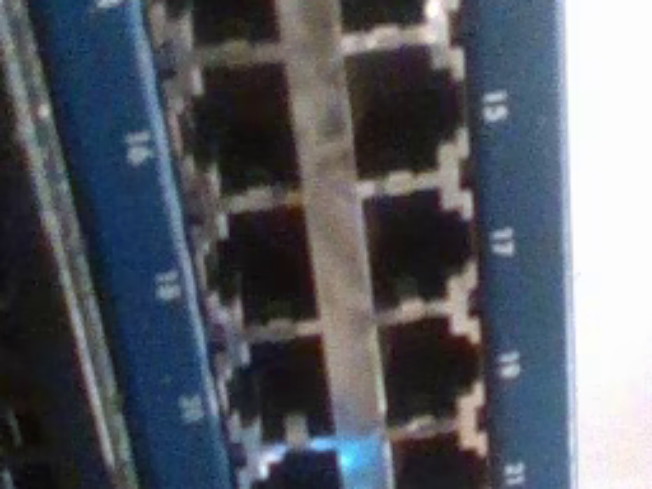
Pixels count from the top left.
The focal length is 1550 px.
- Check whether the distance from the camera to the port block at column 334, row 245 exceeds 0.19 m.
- No.
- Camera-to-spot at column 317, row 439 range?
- 0.158 m.
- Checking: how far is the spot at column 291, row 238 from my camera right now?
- 0.148 m.
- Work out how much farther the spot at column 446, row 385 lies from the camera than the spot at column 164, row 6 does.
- 0.023 m.
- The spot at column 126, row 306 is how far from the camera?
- 0.148 m.
